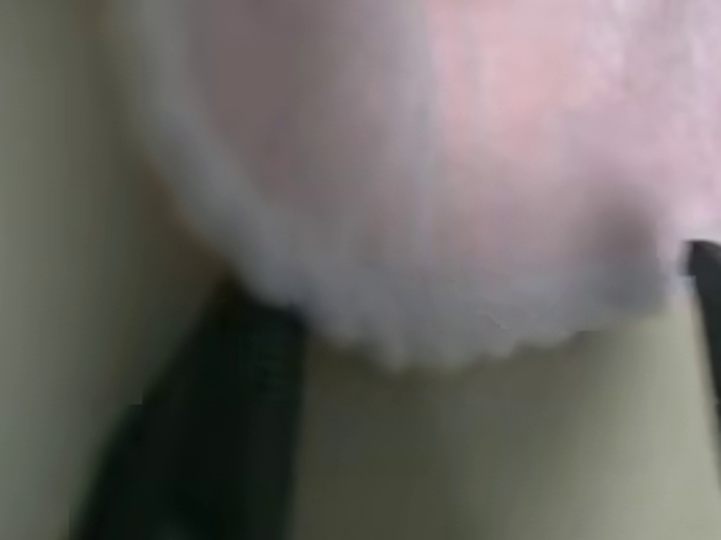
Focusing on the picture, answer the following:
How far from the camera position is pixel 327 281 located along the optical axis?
0.423 ft

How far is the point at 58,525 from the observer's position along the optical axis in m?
0.117

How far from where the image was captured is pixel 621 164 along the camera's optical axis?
5.58 inches

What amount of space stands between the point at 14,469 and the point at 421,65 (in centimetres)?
7.9

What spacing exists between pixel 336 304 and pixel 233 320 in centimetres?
2.8

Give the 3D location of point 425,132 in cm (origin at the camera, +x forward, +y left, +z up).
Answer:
(13.6, -1.0, 2.1)

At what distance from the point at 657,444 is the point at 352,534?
52 mm

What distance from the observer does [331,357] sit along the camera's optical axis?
0.428ft

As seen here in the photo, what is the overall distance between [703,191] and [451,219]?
4.4 centimetres

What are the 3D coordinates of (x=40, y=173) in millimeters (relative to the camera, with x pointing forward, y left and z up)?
(123, 43, 13)

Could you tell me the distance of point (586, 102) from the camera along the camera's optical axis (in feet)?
0.465

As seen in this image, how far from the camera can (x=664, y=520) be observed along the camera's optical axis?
5.61 inches

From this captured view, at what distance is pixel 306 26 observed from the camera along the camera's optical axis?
0.134m

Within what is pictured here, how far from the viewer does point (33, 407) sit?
118mm

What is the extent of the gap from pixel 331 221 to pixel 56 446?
0.154 ft

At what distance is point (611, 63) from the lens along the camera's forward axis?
0.471ft

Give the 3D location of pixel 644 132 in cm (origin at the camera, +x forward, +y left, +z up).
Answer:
(14.3, -4.6, 2.2)

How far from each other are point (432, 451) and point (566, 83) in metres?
0.061
